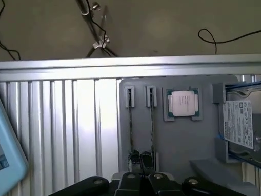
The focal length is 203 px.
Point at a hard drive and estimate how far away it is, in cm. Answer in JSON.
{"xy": [251, 128], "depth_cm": 24.9}
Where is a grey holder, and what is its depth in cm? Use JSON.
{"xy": [185, 143], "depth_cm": 34.3}
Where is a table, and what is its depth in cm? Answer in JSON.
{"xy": [72, 128], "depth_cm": 35.5}
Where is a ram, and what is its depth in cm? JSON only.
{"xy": [152, 122], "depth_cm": 33.9}
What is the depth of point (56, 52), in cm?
120.7
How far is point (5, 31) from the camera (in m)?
1.22
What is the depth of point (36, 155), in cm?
35.2
